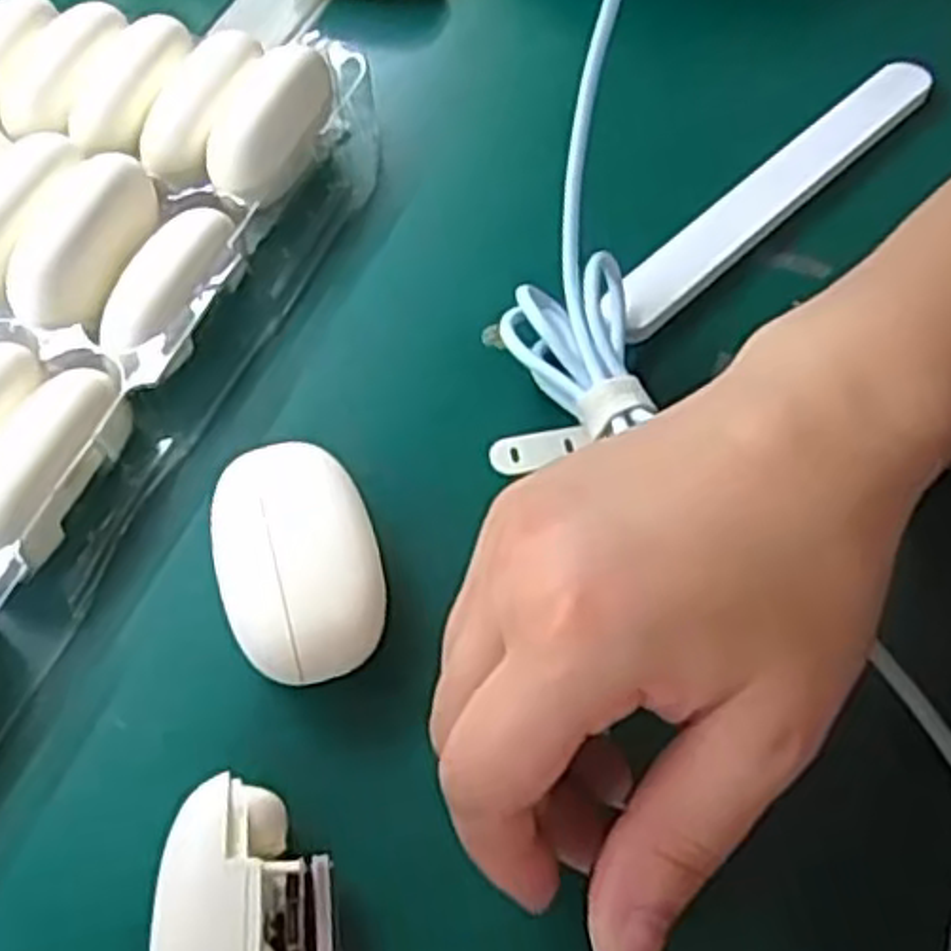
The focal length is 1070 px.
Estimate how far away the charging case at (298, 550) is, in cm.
29.6
